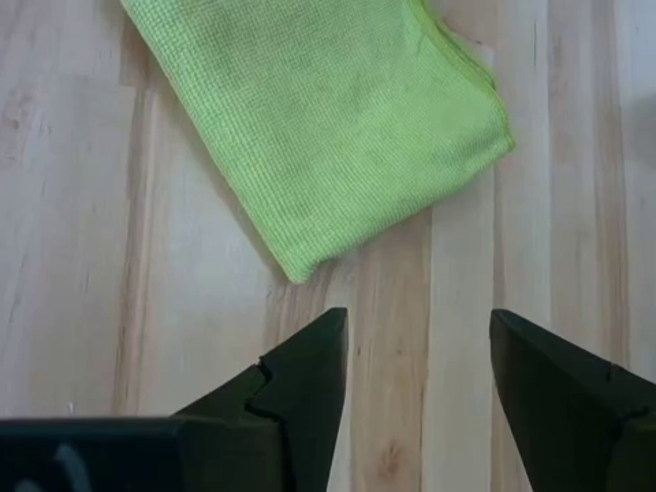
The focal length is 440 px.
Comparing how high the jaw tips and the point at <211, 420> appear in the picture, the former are higher.
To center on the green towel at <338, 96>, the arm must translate left.
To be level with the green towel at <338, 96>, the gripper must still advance 131 mm.
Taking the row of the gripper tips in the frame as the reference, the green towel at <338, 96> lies above it.
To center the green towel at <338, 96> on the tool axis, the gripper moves 31 mm left and 52 mm up.
